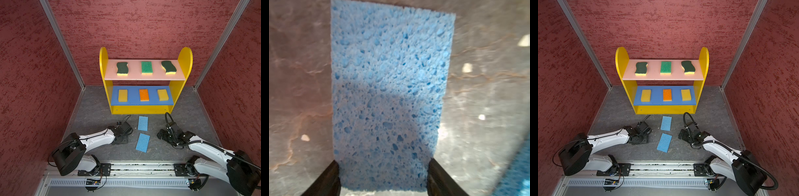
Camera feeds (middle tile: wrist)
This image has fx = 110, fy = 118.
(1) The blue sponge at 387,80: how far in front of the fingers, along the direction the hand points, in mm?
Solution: Around 9 millimeters to go.
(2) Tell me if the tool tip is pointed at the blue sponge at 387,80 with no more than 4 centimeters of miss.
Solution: no
